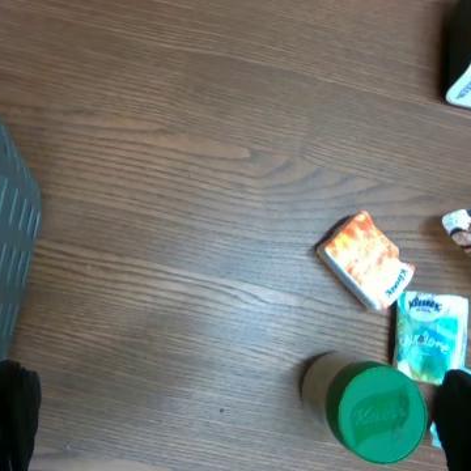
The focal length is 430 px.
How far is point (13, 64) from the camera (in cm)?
38.2
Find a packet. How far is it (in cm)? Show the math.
Position in the image: (432, 314)
Endpoints: (428, 382), (433, 294)
Span in pixels = √((433 - 428)² + (382 - 294)²) = 88 px
Physical span ≈ 7.3 cm
Distance = focal length · physical span / span in pixels = 430 · 7.3 / 88 = 35.7 cm
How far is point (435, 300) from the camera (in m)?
0.358
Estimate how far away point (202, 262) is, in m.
0.377
